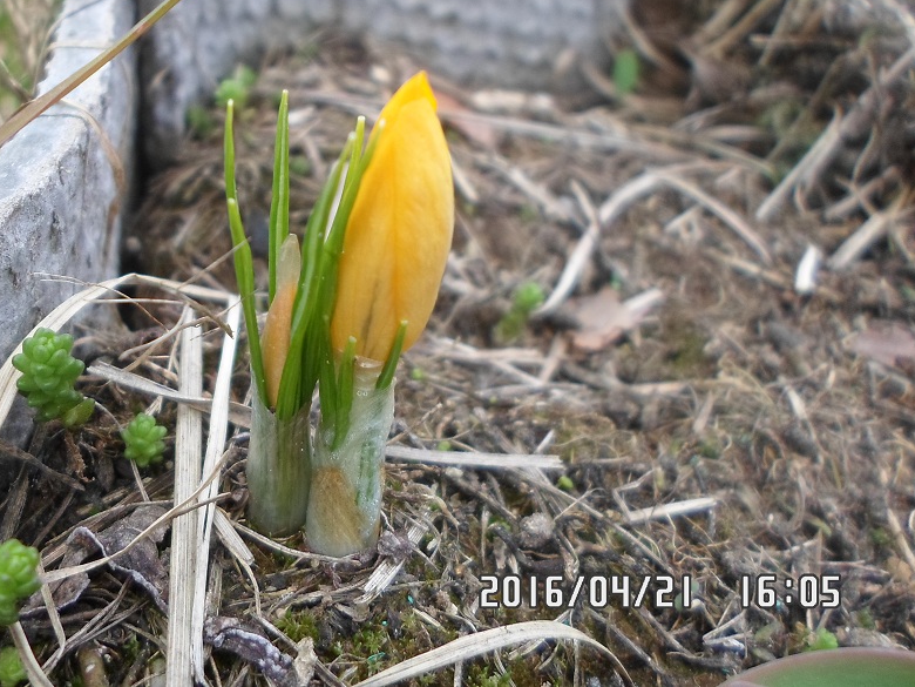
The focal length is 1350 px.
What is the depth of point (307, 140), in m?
0.32
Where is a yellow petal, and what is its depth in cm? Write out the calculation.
Pixel: (395, 229)
Endpoints: (371, 357), (424, 73)
Size in the image = √((424 − 371)² + (357 − 73)²) = 289 px
Actual size ≈ 4.1 cm
Distance from the camera = focal length × actual size ÷ size in the image = 1350 × 4.1 ÷ 289 = 19.2 cm
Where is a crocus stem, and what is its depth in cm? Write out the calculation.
Pixel: (352, 471)
Endpoints: (332, 554), (374, 365)
Size in the image = √((374 − 332)² + (554 − 365)²) = 194 px
Actual size ≈ 3.0 cm
Distance from the camera = focal length × actual size ÷ size in the image = 1350 × 3.0 ÷ 194 = 20.9 cm
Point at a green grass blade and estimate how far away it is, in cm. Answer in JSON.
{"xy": [38, 105], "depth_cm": 21.9}
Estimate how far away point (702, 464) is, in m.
0.26
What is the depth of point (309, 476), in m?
0.22
